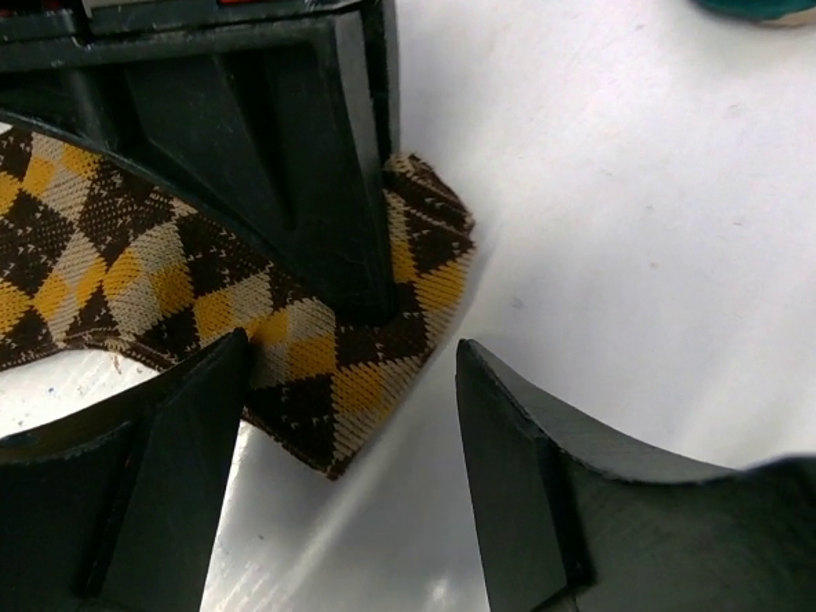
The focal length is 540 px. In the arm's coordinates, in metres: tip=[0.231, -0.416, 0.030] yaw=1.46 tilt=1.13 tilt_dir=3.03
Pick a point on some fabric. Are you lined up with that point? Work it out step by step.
Fabric: pixel (64, 252)
Where the gripper would land, going straight down: (351, 350)
Offset right in the picture ~ -0.092 m
Offset up in the picture ~ 0.031 m
Picture right, in the arm's axes = (cos(yaw), sin(yaw)) = (cos(1.46), sin(1.46)) = (0.111, 0.994)
Picture up, in the arm's axes = (-sin(yaw), cos(yaw)) = (-0.994, 0.111)
Move = offset right * picture right + offset up * picture up = -0.092 * (0.111, 0.994) + 0.031 * (-0.994, 0.111) = (-0.041, -0.088) m
New position = tip + move = (0.231, -0.416) + (-0.041, -0.088) = (0.190, -0.504) m
Length of the move = sqrt((-0.041)**2 + (-0.088)**2) = 0.097 m
Lined up (within 0.02 m)? 0.097 >= 0.02, so no
